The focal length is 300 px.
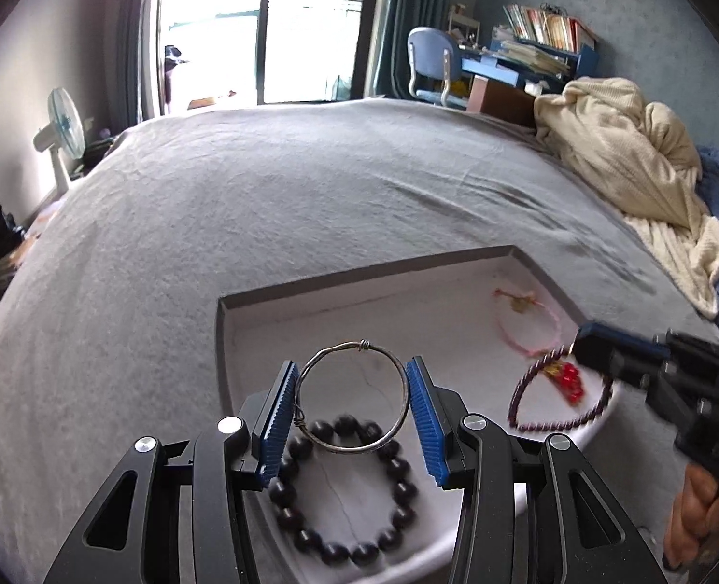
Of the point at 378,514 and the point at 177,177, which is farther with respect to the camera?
the point at 177,177

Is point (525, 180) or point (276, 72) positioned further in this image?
point (276, 72)

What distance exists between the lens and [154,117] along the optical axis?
1560 mm

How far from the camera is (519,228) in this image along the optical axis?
0.387m

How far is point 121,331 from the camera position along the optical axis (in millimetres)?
183

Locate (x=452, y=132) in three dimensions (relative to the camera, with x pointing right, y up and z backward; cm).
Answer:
(26.7, 45.3, -73.2)

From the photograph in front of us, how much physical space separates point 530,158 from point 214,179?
0.889 metres

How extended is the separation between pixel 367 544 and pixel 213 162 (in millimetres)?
517

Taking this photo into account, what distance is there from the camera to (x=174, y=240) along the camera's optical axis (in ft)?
0.881

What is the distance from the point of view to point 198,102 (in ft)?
7.027

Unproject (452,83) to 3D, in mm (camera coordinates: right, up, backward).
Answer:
(425, 941, -1055)

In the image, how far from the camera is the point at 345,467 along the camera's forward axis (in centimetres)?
14.8

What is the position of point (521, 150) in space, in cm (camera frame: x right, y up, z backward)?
(53.3, 46.4, -79.3)

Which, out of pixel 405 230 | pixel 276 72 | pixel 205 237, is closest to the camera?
pixel 205 237

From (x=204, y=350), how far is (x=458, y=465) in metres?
0.186

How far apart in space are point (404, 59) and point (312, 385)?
228.6 centimetres

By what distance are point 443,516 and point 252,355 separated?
163mm

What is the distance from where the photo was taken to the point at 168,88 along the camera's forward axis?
1.654 meters

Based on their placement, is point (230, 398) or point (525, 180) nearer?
point (230, 398)

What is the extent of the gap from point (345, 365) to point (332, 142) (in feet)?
1.565

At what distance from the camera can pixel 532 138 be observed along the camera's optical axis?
92.6 cm

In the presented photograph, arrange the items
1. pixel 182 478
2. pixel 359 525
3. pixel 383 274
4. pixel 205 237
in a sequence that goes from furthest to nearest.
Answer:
1. pixel 205 237
2. pixel 383 274
3. pixel 359 525
4. pixel 182 478

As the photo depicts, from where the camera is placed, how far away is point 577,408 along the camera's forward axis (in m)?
0.191
